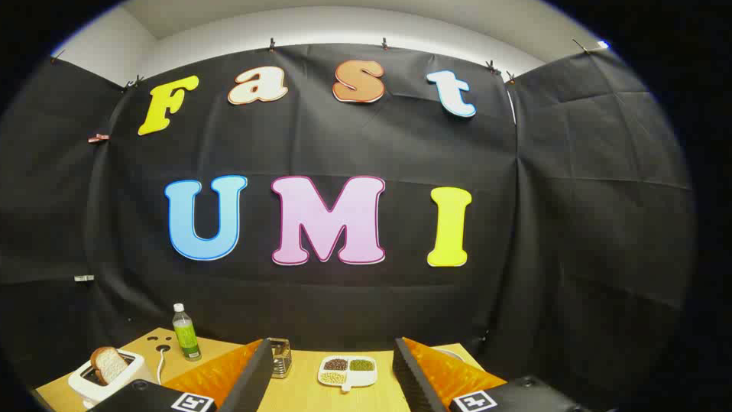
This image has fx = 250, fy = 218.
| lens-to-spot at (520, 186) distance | 904 millimeters |
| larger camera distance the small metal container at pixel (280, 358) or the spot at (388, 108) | the spot at (388, 108) |
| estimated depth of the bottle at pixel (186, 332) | 480 millimeters |
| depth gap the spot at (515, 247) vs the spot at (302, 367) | 318 millimeters |
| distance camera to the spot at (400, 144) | 846 millimeters |
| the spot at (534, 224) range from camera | 835 millimeters |
